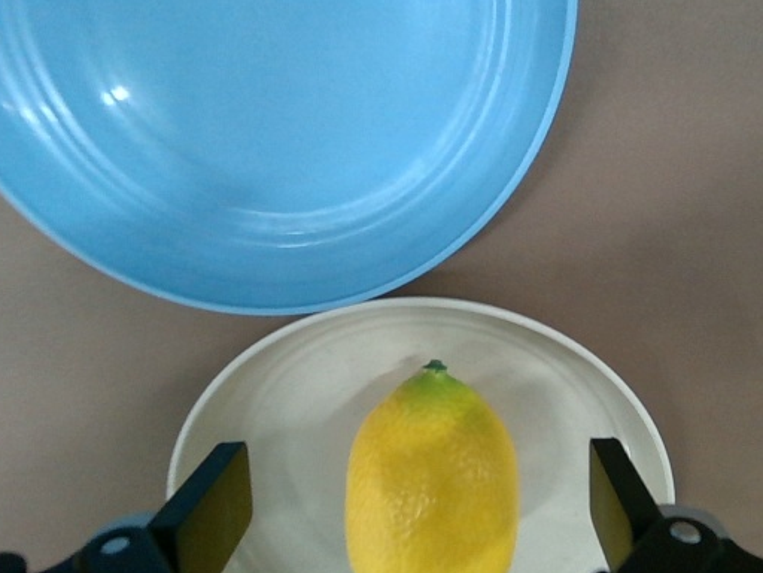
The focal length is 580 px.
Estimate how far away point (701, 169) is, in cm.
20.3
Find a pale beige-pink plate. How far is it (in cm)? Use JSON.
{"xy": [276, 385], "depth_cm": 21.7}
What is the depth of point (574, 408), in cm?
21.2
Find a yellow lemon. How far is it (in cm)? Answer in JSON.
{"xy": [434, 490], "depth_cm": 17.3}
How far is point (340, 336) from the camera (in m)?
0.210
